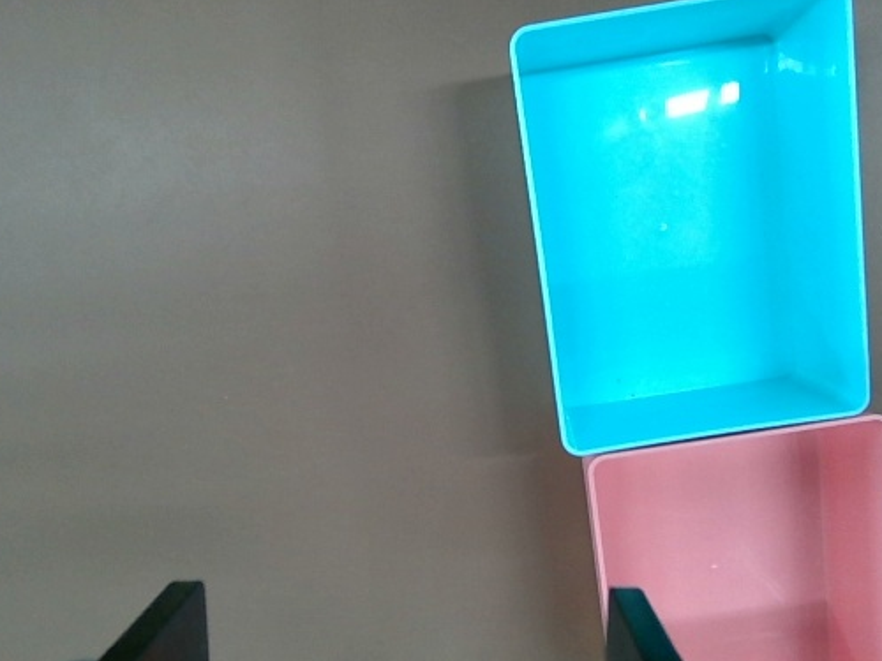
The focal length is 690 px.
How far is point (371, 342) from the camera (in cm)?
62.2
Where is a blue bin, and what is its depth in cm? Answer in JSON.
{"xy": [690, 126], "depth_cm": 58.8}
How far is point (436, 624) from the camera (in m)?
0.67
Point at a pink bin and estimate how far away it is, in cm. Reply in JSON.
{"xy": [757, 536], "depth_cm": 65.2}
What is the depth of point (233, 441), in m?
0.64
